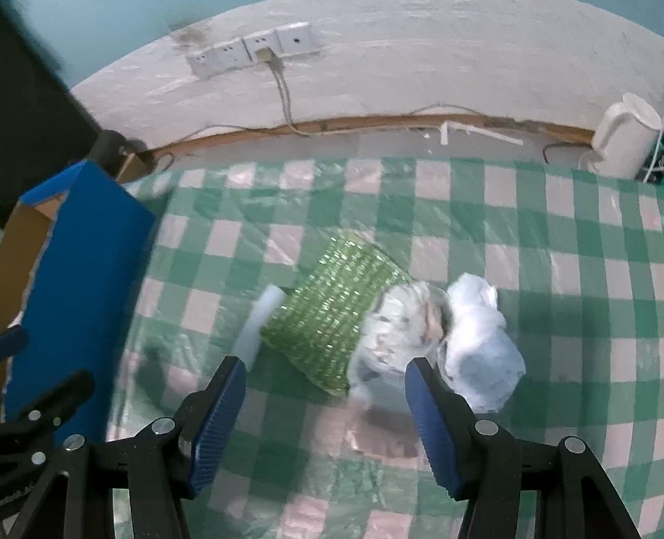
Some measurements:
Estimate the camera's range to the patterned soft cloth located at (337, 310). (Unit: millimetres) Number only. 230
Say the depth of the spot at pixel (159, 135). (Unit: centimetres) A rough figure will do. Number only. 91
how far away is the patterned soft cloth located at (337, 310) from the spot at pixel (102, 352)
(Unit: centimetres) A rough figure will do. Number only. 23
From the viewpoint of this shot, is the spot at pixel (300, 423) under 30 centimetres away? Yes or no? yes
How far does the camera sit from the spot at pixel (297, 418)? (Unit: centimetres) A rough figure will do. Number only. 21
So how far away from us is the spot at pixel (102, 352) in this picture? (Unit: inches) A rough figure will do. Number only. 9
